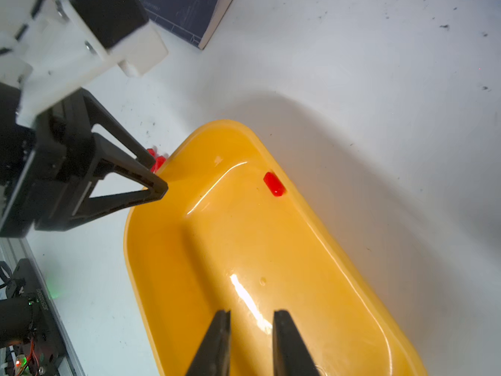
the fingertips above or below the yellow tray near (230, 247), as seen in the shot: below
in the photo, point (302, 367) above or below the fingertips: below
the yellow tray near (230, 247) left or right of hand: left
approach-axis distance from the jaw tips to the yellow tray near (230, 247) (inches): 5
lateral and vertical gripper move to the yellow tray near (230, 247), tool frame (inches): 1 to the left and 3 down
